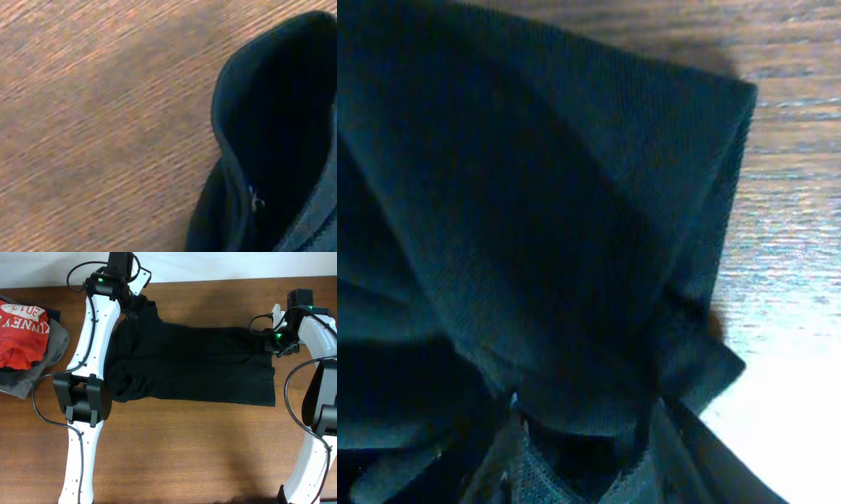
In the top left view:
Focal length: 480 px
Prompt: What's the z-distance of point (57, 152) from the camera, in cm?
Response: It's roughly 22.8 cm from the lens.

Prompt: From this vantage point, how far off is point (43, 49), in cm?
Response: Its depth is about 23.5 cm.

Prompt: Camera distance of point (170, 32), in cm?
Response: 21.9 cm or so.

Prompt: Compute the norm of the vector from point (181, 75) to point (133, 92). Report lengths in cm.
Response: Looks like 2.4 cm.

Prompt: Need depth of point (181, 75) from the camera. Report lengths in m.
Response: Roughly 0.216 m.

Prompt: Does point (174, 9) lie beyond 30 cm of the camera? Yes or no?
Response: No.

